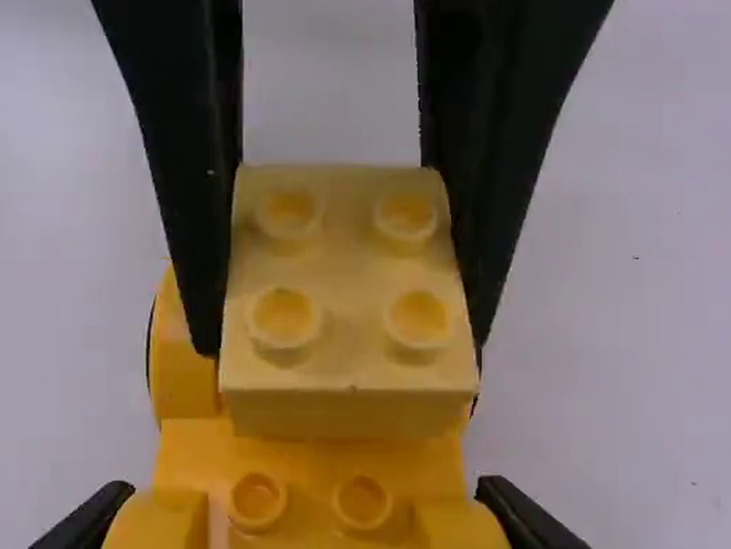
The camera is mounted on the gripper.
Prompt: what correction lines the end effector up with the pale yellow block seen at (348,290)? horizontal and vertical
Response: The offset is 0.5 centimeters to the right and 4.3 centimeters up.

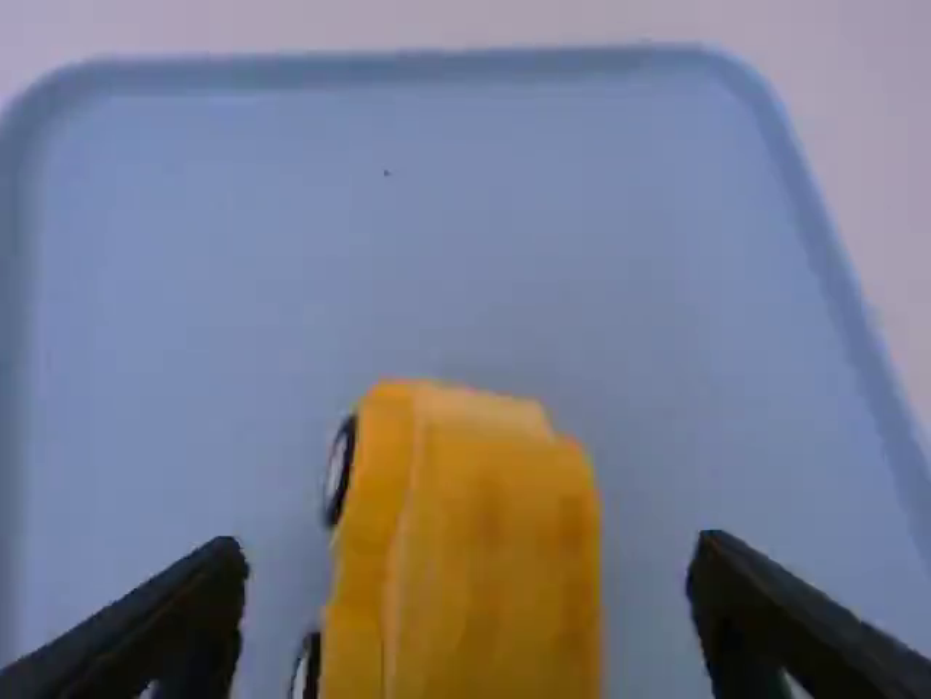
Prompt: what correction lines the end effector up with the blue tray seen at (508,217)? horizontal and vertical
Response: The offset is 1.3 centimeters to the right and 2.8 centimeters up.

